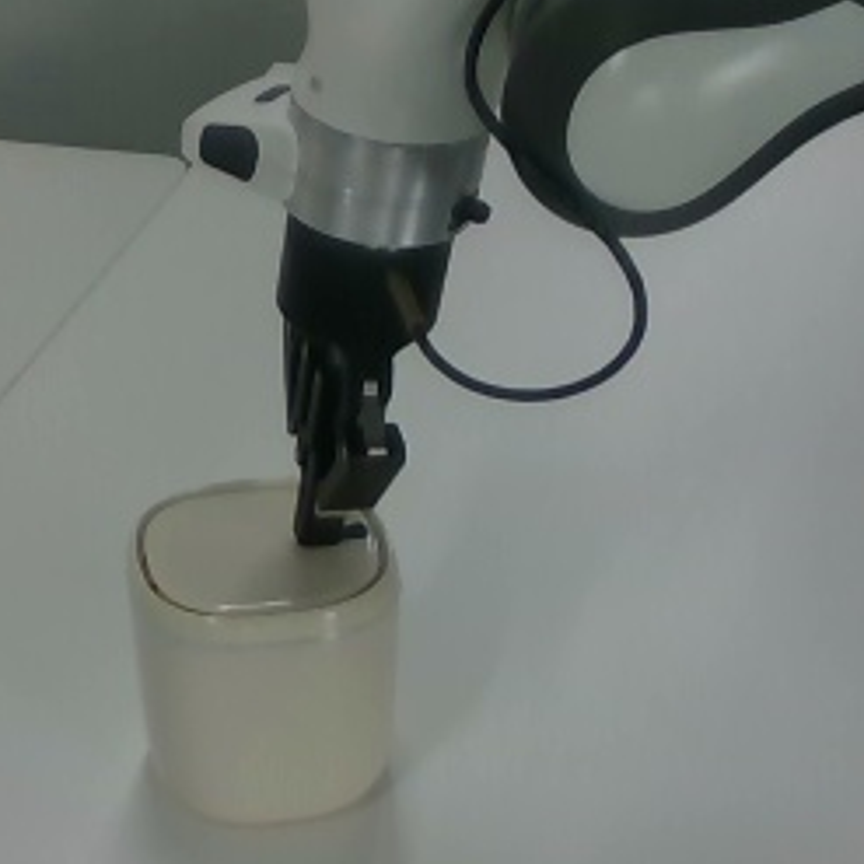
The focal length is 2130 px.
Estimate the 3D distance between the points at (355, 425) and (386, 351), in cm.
4.5
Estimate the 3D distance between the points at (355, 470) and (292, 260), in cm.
9.7
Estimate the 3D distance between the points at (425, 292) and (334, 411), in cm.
7.3
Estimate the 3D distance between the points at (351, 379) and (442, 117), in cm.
13.0
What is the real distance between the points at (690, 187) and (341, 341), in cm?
19.7
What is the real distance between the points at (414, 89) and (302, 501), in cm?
24.0
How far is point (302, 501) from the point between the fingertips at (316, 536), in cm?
2.1
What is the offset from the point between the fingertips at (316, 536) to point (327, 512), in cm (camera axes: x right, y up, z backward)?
0.3, 1.0, 3.0
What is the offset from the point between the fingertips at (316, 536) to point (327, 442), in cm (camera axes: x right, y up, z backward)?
0.0, 4.1, 5.8
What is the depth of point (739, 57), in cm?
75.9
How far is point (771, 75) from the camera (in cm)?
76.2
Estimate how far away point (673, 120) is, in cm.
76.5
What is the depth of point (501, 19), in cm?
85.5
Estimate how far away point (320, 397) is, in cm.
97.5
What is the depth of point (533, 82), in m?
0.783
